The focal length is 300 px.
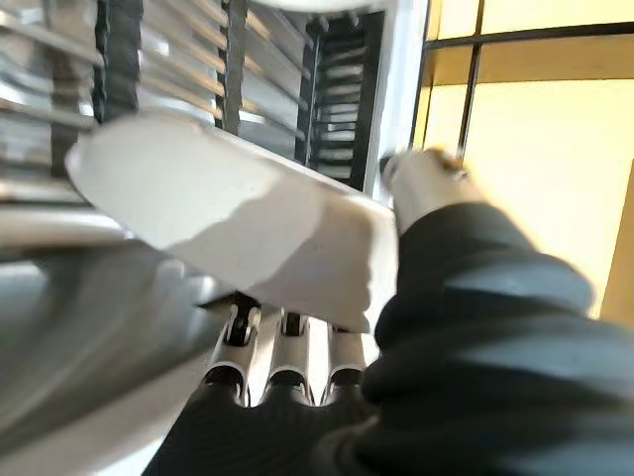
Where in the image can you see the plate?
(247, 227)

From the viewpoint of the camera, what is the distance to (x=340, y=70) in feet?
0.994

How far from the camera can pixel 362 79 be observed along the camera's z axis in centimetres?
30.0
